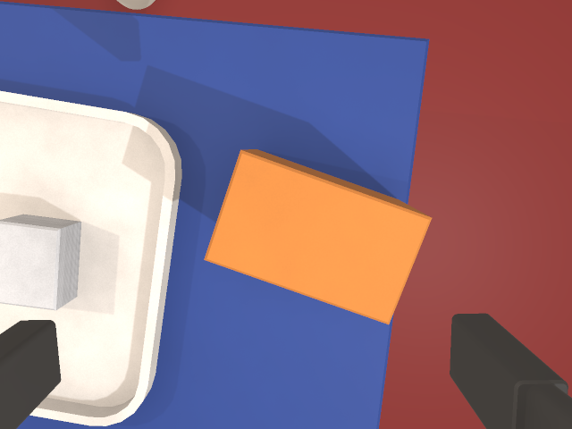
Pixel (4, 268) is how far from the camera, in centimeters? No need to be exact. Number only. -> 27
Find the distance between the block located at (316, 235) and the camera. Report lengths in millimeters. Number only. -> 215
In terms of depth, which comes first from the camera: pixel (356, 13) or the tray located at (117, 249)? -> tray located at (117, 249)
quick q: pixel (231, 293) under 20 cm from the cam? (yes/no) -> no
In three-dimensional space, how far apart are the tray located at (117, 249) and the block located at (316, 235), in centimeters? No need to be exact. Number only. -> 15
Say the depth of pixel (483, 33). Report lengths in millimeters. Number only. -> 842
